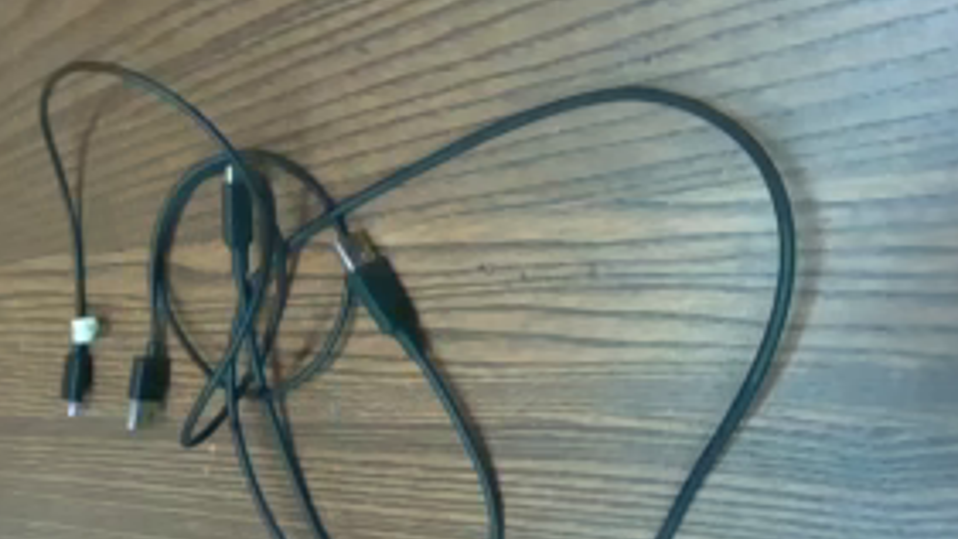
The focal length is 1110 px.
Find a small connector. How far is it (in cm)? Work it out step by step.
Pixel: (376, 284)
Endpoints: (344, 237), (416, 345)
Span in the image = √((416 − 344)² + (345 − 237)²) = 130 px
True span ≈ 4.7 cm
Depth = focal length × true span ÷ span in the image = 1110 × 4.7 ÷ 130 = 40.1 cm
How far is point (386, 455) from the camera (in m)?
0.412
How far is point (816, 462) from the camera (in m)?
0.328
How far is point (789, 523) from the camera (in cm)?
33.5
